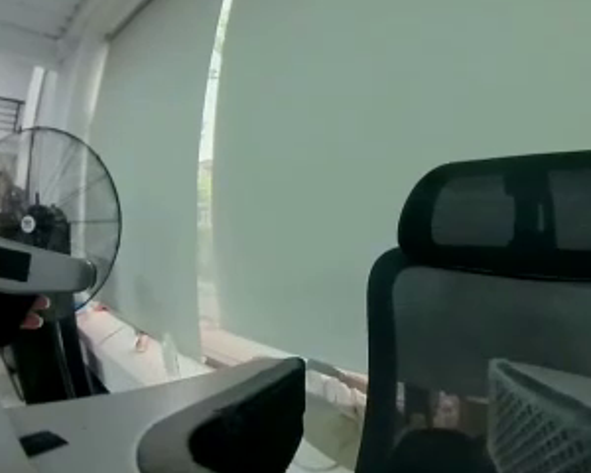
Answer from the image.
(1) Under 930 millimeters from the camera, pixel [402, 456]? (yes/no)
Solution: Yes
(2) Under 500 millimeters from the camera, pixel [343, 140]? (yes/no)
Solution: No
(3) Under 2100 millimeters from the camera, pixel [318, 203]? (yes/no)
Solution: Yes
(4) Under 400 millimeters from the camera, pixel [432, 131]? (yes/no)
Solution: No
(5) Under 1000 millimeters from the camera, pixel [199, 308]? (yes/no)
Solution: No
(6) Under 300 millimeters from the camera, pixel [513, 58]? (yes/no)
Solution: No
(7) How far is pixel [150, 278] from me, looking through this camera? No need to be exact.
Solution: Close to 1591 millimeters.
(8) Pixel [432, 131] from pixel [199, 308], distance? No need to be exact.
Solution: They're about 1152 millimeters apart.
